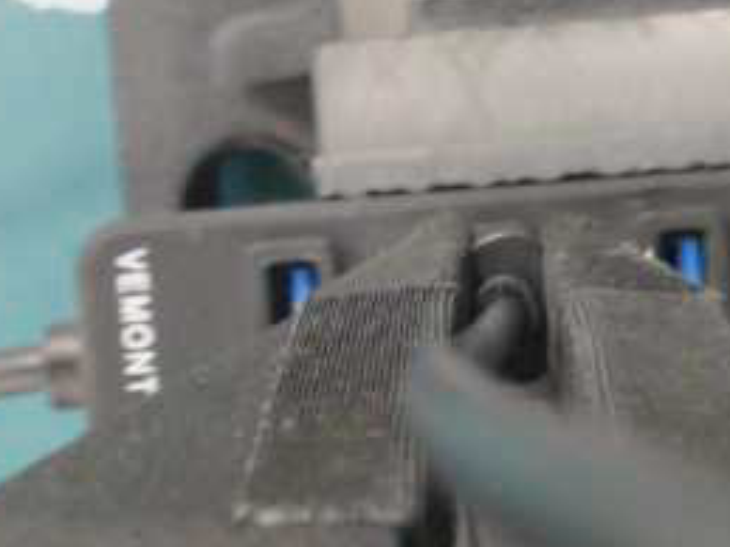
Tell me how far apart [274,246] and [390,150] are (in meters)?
0.02

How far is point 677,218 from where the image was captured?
192 millimetres

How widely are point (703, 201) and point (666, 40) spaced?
18mm

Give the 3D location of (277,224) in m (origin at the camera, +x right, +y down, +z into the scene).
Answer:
(-0.009, -0.005, 0.195)

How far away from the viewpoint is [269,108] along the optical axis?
0.24m

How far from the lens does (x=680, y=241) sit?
0.637ft

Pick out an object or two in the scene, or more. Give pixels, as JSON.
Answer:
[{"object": "USB", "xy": [503, 291]}]

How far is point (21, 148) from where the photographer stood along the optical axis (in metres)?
0.26

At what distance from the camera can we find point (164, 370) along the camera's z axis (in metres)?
0.20

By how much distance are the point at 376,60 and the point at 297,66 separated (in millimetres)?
40

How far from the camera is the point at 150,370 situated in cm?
19.6

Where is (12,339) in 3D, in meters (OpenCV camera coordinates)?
(-0.048, 0.009, 0.255)

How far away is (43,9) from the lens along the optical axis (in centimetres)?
25.4

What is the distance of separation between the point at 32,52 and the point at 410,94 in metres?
0.08

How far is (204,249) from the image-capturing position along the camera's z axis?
196 millimetres
